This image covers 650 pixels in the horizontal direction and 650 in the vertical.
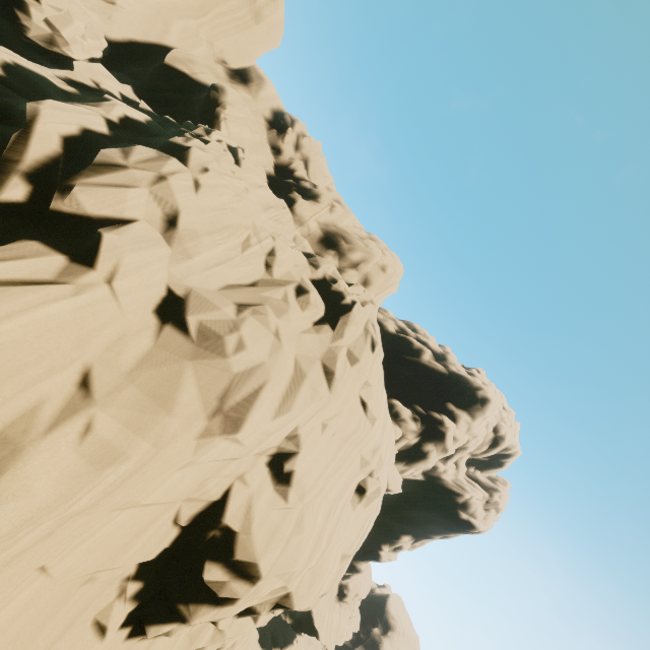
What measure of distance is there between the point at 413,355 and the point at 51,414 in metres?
30.2

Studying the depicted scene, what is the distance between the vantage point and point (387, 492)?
23406 mm

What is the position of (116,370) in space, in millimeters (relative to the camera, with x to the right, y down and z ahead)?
(-4962, 1074, 7727)

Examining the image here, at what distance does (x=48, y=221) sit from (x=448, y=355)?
110ft

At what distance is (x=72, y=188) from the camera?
30.9 ft

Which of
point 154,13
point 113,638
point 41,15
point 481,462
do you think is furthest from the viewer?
point 481,462

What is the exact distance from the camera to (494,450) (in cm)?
3703

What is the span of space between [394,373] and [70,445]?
28137 mm

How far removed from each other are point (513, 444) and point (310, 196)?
36.0 metres

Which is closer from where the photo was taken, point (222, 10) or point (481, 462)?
point (222, 10)

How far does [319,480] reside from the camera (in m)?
12.2

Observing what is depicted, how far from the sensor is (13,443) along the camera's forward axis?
5754 mm

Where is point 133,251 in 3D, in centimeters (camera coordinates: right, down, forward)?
(-548, -211, 930)

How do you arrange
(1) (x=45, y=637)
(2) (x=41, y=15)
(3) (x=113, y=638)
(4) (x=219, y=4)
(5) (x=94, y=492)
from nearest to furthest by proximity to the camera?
(5) (x=94, y=492) → (1) (x=45, y=637) → (3) (x=113, y=638) → (2) (x=41, y=15) → (4) (x=219, y=4)

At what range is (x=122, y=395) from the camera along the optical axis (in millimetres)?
7414

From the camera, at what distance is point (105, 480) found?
255 inches

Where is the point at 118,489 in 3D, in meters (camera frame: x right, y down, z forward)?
(-4.27, 3.38, 6.71)

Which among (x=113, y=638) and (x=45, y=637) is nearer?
(x=45, y=637)

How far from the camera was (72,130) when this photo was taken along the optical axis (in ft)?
33.9

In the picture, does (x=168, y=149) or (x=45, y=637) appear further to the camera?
(x=168, y=149)

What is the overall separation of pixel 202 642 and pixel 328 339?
1158 cm

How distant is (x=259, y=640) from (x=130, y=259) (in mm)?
49119

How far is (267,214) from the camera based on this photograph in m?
18.4
